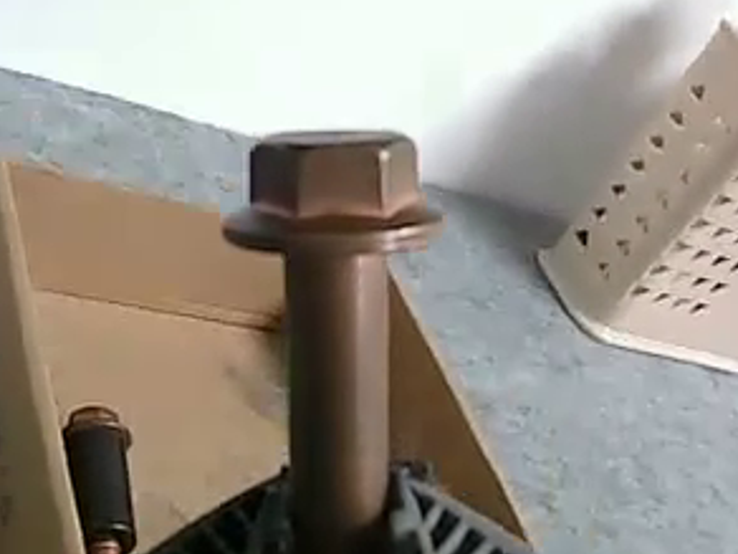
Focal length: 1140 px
The spot at x=266, y=264 is how far from the camera? Give it in centimeters. Number only. Answer: 42.8
Is it the spot at x=511, y=337 or the spot at x=8, y=307 that's farther from the camera? Answer: spot at x=511, y=337
how far away is the spot at x=266, y=264 from the spot at x=46, y=504
Give it in centimeters. Number only. Answer: 18.0
If you measured from the camera, how much farther would the spot at x=701, y=180 be than the spot at x=221, y=471? Give it in centimeters. Number only. Answer: 21.5
